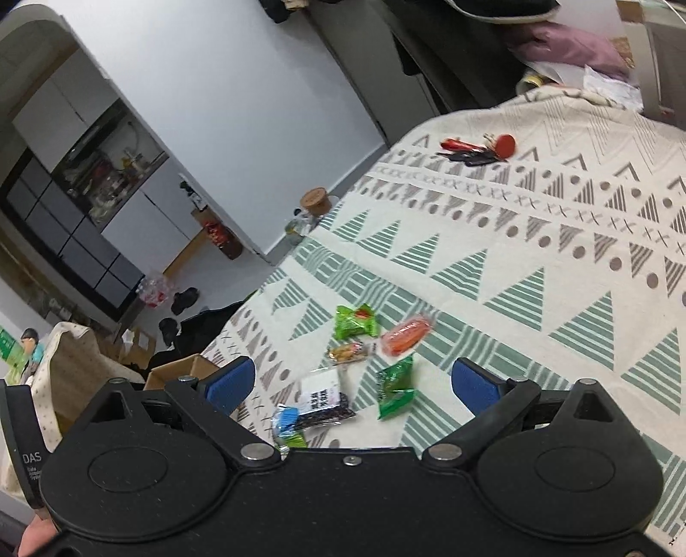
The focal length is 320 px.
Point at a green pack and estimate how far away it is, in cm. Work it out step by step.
Location: (395, 387)
Edge pixels: (377, 389), (413, 386)
Span in the image = √((413 - 377)² + (389 - 386)²) = 36 px
Physical span ≈ 3.4 cm
Distance = focal length · physical span / span in the image = 320 · 3.4 / 36 = 30.2 cm
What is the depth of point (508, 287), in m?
0.312
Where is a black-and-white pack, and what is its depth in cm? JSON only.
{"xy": [324, 398], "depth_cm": 32.4}
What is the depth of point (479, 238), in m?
0.379
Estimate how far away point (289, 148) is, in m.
1.412
